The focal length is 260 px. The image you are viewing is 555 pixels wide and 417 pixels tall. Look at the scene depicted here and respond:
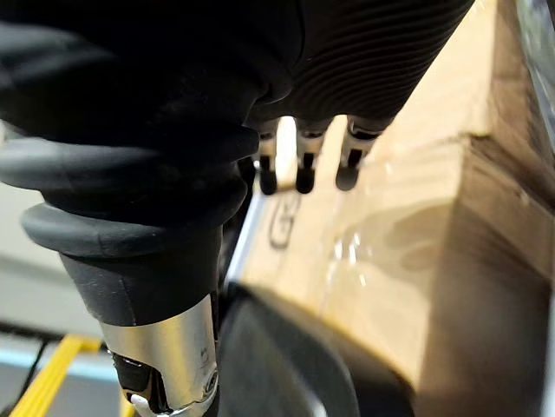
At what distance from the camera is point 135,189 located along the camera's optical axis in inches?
1.83

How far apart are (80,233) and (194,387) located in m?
0.06

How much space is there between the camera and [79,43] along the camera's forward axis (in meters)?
0.04

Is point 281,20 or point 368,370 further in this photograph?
point 368,370

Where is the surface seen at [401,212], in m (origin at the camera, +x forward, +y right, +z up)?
(0.160, 0.078, 0.004)

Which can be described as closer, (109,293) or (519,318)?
(109,293)

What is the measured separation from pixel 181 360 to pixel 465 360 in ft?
0.43

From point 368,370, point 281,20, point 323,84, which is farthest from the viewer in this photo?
point 368,370

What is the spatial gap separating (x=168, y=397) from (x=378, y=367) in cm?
9.6

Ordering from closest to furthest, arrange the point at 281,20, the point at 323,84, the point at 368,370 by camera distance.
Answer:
the point at 281,20 < the point at 323,84 < the point at 368,370

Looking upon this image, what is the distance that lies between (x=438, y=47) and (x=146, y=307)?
9.2 cm

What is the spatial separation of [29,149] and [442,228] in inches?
6.35

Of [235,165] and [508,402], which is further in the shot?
[508,402]

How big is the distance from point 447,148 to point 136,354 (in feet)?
0.58

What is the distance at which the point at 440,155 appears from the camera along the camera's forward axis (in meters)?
0.15

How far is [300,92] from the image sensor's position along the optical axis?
7.6 centimetres

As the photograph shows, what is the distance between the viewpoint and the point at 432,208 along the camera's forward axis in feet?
0.48

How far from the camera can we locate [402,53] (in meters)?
0.06

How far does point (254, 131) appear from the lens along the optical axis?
6.2 centimetres

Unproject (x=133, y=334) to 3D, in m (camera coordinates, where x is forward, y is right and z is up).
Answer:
(0.065, -0.034, -0.028)

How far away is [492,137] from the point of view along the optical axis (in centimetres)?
14.8

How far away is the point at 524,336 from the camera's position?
13.9 centimetres

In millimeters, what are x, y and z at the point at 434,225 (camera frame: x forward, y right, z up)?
(141, 87, -3)
